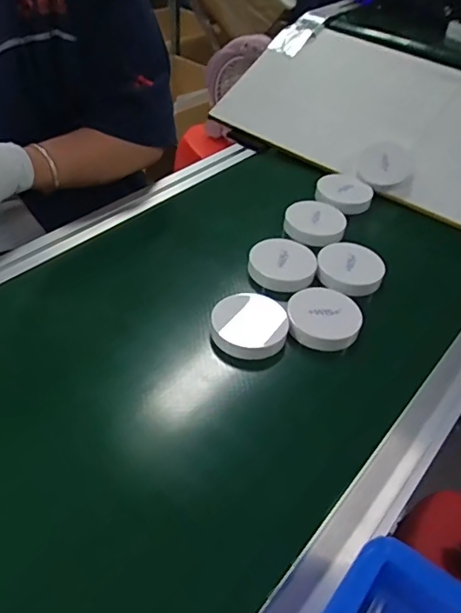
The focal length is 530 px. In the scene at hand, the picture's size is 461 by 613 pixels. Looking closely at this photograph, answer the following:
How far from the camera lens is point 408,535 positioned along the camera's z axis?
897 millimetres

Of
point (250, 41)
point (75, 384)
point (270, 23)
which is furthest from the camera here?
point (270, 23)

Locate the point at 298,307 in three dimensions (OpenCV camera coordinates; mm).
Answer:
(71, 1, 551)

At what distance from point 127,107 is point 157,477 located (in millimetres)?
497

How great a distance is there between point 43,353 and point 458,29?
0.854 m

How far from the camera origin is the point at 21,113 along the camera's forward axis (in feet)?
2.094

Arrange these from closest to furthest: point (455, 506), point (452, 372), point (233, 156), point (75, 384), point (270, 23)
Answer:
point (452, 372), point (75, 384), point (233, 156), point (455, 506), point (270, 23)

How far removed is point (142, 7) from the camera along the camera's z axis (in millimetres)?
657

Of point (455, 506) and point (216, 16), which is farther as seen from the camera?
point (216, 16)

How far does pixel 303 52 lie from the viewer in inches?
36.87

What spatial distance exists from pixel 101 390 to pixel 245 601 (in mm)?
340

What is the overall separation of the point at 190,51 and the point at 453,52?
195.5cm

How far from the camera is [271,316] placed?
54.8 centimetres

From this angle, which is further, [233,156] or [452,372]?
[233,156]

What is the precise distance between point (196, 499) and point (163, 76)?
570mm

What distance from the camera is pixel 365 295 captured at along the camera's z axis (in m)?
0.603

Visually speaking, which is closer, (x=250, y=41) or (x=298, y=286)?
(x=298, y=286)

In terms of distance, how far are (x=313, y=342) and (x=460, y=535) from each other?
0.590m

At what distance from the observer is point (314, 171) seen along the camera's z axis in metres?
0.800

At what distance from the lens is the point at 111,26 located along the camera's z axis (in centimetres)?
63.5

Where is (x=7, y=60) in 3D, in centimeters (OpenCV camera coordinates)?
(-25.3, -27.9, 61.0)

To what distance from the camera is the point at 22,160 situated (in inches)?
23.43

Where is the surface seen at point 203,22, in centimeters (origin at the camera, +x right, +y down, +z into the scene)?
(-12.0, -128.8, 241.9)
